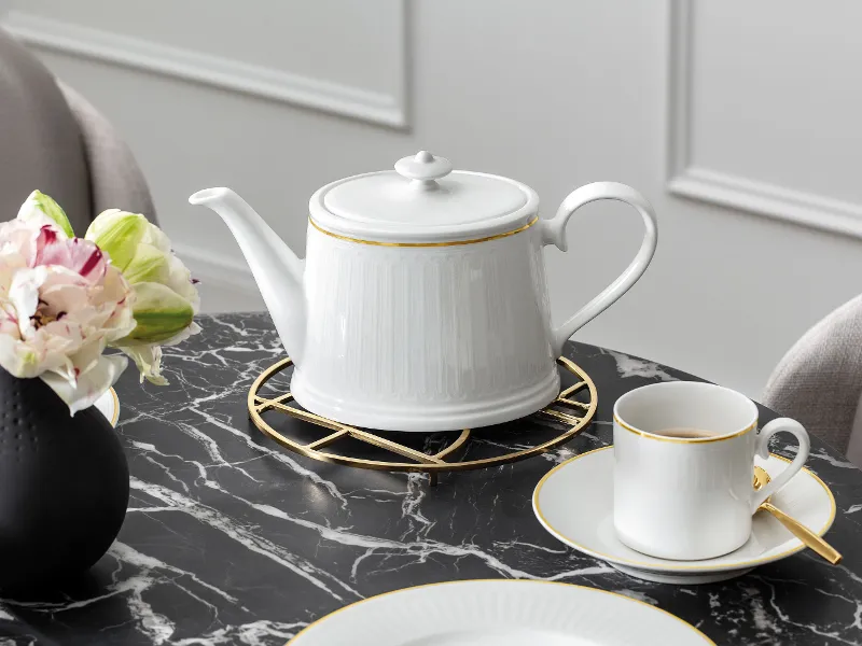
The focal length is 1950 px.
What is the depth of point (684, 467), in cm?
83.0
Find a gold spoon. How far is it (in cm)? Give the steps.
Position in the image: (795, 523)
Edges: (754, 467), (835, 564)
Size in the image = sqrt((835 - 754)^2 + (564 - 467)^2) = 126 px
Actual size ≈ 5.5 cm
Distance = focal length * actual size / size in the image = 1950 * 5.5 / 126 = 85.1 cm
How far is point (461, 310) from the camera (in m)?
0.938
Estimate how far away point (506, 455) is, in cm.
94.6
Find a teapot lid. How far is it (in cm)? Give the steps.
Position in the image: (423, 205)
Edges: (309, 207), (538, 202)
Size in the image = sqrt((538 - 309)^2 + (207 - 202)^2) = 229 px
Actual size ≈ 11.2 cm
Distance = focal length * actual size / size in the image = 1950 * 11.2 / 229 = 95.4 cm
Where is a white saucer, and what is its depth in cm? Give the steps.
Position in the image: (597, 535)
Edges: (534, 509), (825, 531)
Size in the image = sqrt((825 - 534)^2 + (531 - 509)^2) = 292 px
Actual size ≈ 13.1 cm
Distance = focal length * actual size / size in the image = 1950 * 13.1 / 292 = 87.5 cm
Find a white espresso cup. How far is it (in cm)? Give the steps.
Position in the image: (691, 467)
Edges: (641, 551), (736, 392)
Size in the image = sqrt((736 - 641)^2 + (551 - 392)^2) = 185 px
Actual size ≈ 8.0 cm
Distance = focal length * actual size / size in the image = 1950 * 8.0 / 185 = 84.3 cm
